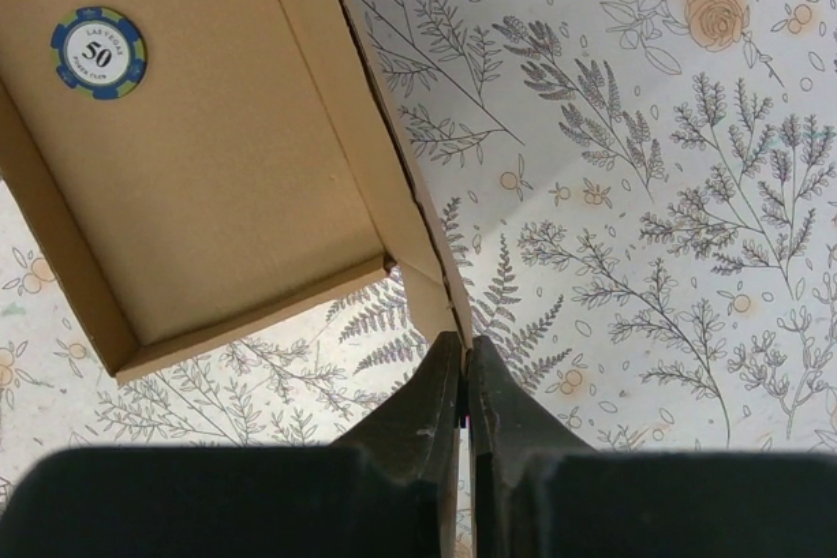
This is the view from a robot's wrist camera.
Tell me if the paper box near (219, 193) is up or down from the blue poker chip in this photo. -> Down.
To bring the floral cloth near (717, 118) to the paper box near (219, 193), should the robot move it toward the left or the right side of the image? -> Left.
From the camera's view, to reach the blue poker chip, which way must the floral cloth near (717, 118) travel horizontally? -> Left.
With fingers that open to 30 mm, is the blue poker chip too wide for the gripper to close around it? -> Yes.
